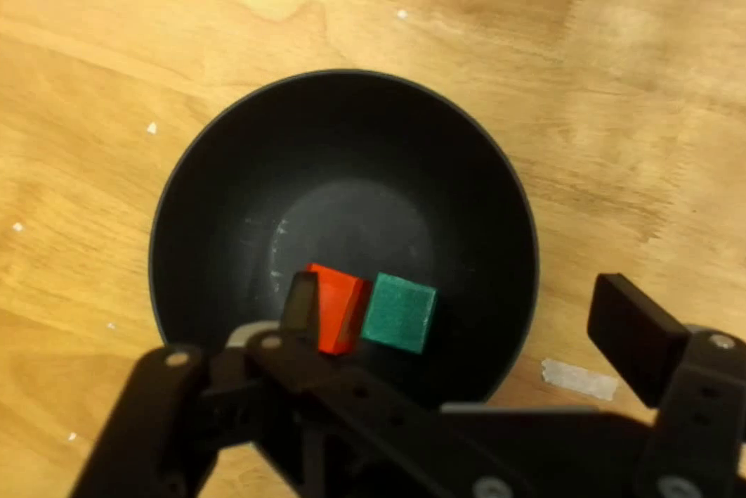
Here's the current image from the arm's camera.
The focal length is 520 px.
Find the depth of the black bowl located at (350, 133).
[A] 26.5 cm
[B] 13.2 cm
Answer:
[A] 26.5 cm
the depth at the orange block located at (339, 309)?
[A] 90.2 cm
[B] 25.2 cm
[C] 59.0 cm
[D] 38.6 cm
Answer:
[B] 25.2 cm
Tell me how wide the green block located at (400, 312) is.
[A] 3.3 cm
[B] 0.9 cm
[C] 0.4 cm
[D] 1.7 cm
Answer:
[A] 3.3 cm
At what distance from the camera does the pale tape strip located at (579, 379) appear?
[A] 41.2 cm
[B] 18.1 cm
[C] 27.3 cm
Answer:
[C] 27.3 cm
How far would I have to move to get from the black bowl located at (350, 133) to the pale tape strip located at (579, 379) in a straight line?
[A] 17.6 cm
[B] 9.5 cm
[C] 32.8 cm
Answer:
[A] 17.6 cm
